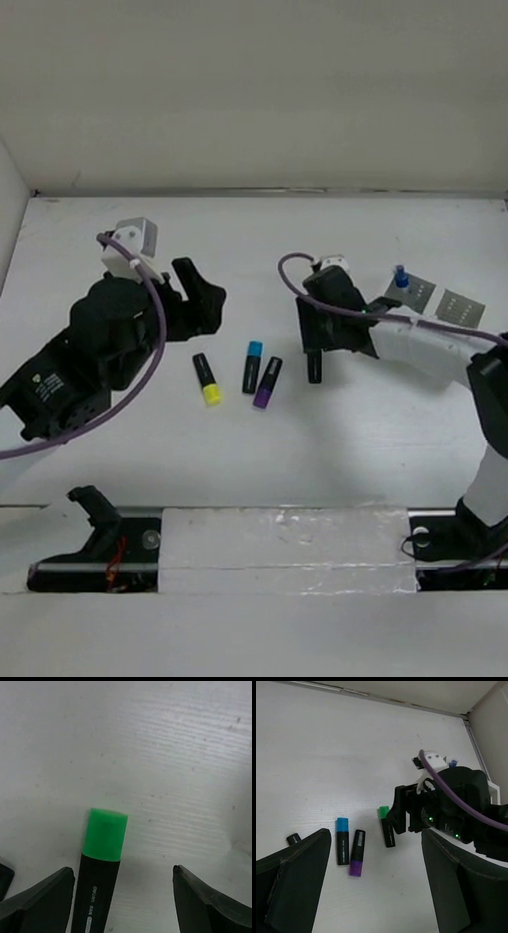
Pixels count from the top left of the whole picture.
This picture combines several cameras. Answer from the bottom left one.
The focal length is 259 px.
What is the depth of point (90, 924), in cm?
18.5
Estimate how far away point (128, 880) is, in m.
0.19
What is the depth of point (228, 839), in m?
0.19
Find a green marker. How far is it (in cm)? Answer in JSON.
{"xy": [97, 902], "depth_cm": 18.1}
